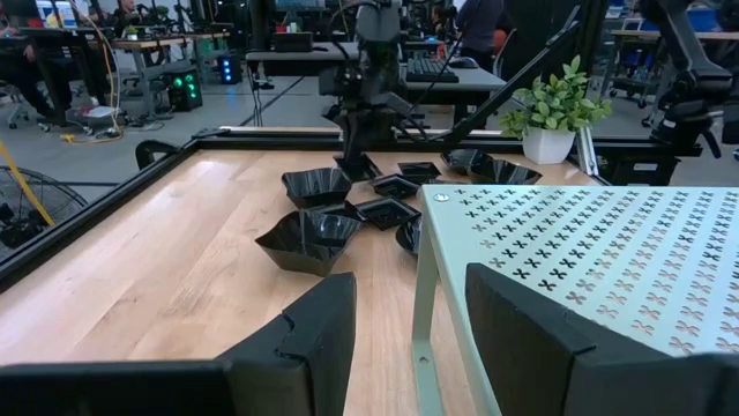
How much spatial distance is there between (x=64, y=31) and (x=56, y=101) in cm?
71.4

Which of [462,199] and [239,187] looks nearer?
[462,199]

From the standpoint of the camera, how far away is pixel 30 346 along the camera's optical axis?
0.966 feet

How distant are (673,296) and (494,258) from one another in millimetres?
71

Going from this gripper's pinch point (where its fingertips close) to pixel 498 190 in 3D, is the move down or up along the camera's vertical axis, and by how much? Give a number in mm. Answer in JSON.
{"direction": "up", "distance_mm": 33}

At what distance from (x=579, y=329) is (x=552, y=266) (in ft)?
0.36

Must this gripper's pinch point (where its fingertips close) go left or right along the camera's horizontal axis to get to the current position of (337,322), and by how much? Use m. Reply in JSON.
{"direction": "left", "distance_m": 0.017}

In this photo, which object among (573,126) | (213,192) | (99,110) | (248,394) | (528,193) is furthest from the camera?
(99,110)

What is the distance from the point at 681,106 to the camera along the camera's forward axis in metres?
0.73

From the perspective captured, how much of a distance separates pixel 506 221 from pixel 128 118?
17.282ft

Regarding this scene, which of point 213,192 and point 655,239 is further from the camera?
point 213,192

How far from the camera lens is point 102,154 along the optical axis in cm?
348.1

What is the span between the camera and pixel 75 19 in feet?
12.29

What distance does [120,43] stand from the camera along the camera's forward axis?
3.99m

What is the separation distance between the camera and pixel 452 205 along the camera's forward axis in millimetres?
223

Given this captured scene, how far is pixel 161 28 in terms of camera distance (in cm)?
453.9

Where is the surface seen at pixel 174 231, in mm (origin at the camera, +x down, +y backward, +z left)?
(24, -458, 243)

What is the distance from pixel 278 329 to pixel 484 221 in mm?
158

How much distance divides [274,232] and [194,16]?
5.75 m

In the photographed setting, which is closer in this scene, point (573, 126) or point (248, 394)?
point (248, 394)

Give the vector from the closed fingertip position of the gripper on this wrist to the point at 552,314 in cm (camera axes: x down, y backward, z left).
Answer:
(0.1, 3.8, -2.5)

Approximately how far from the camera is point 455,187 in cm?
24.5

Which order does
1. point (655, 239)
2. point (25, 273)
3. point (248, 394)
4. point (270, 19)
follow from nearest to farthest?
point (248, 394)
point (655, 239)
point (25, 273)
point (270, 19)

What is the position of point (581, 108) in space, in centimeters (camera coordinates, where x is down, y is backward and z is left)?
(-17.5, -62.4, -35.2)

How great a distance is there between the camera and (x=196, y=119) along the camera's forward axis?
4610 mm

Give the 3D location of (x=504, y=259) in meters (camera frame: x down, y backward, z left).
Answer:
(0.022, -0.171, -0.060)

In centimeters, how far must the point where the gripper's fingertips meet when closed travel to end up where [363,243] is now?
33.1
